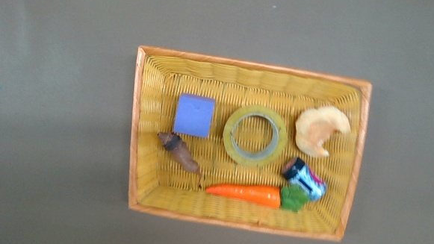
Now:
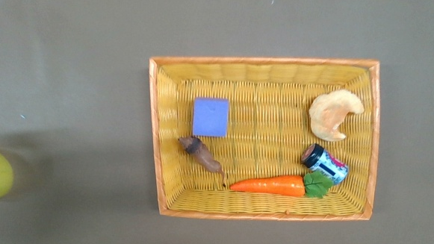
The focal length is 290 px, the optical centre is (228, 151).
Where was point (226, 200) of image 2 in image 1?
[200, 202]
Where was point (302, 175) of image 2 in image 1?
[279, 187]
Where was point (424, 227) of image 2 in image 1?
out of view
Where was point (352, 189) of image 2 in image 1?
[327, 208]
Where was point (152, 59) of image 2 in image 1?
[140, 47]
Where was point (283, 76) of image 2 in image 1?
[274, 84]
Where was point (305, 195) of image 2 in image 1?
[281, 207]
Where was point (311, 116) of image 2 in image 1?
[297, 129]
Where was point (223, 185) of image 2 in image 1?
[199, 186]
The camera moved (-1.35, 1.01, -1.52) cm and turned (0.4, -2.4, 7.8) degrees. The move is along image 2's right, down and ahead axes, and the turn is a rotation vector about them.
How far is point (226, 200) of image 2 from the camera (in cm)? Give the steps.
Match in image 1: (200, 202)
Lens distortion: small
With the camera's turn undone = (200, 202) rotated by (-0.4, 2.4, -7.8) degrees = (219, 206)
Shift in x = 219 - 226 = -7 px, too small to triangulate
Depth by eye ~ 55.8 cm
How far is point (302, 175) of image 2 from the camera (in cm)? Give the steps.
Match in image 1: (279, 187)
Lens distortion: small
With the camera's turn undone = (279, 187) rotated by (-0.4, 2.4, -7.8) degrees = (296, 181)
Shift in x = 296 - 302 = -6 px, too small to triangulate
Depth by eye ~ 57.2 cm
